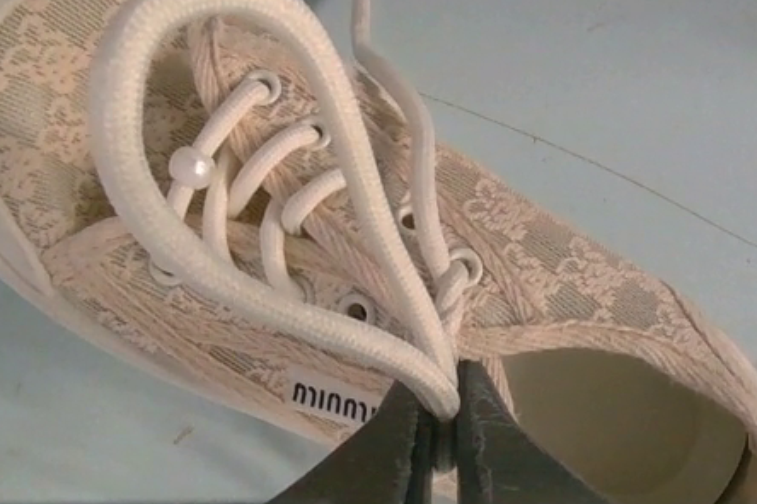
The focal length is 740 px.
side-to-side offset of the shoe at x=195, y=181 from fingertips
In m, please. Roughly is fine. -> Seen from the wrist camera, the shoe at x=195, y=181 is offset from the fingertips by 0.06 m to the left.
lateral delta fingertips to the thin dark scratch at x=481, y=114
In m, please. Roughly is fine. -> Measured left/right from the fingertips, the thin dark scratch at x=481, y=114 sits 0.01 m to the right.
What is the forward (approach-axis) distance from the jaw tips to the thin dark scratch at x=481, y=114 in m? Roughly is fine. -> Along where the gripper points, the separation between its tips and the thin dark scratch at x=481, y=114 is 0.10 m.
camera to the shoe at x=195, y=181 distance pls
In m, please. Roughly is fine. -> Looking through the camera, the shoe at x=195, y=181 is about 0.16 m away.
